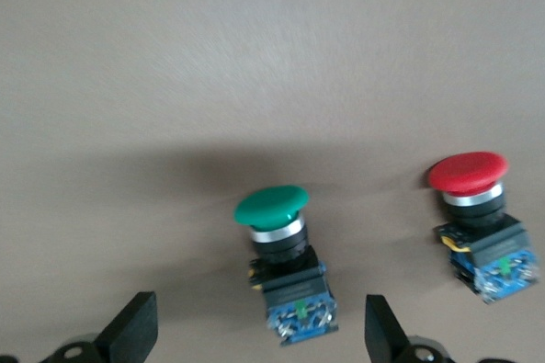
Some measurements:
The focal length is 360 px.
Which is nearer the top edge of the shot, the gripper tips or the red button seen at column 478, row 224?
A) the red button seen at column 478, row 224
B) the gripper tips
A) the red button seen at column 478, row 224
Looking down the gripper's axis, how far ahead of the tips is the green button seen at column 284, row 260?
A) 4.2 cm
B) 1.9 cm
B) 1.9 cm
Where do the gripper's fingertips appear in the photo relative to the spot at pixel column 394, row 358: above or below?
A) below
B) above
B) above
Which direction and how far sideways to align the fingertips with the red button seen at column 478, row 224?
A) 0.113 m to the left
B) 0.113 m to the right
B) 0.113 m to the right
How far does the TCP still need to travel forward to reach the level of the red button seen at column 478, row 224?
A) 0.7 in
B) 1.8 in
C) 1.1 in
C) 1.1 in
